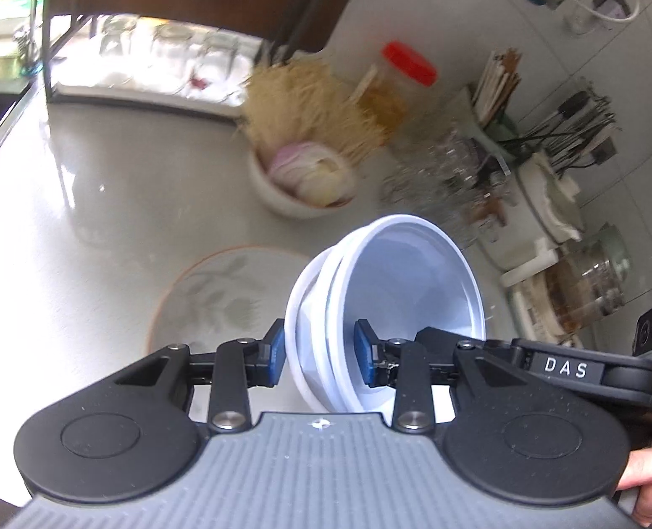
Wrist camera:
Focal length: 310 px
Depth estimate for the flowered plate at (x=210, y=293), please. [mm] Just the number.
233
Which object lies further away from the lens, the white counter at (x=113, y=192) or the surface at (x=551, y=302)?
surface at (x=551, y=302)
So how far away from us is the surface at (x=86, y=214) in this picture? [mm] Just the number.
228
From the white counter at (x=113, y=192), how far is the surface at (x=551, y=302)? [mm] Just the number.
703
Roughly how far is the surface at (x=66, y=267) from the flowered plate at (x=210, y=293) in the actual scene? [mm] Just the number.
138
What's the range from the camera to the surface at (x=240, y=231)? [mm] Just the number.
309
Guess how far the surface at (x=467, y=141) is from the lens. [mm] Just the number.
404
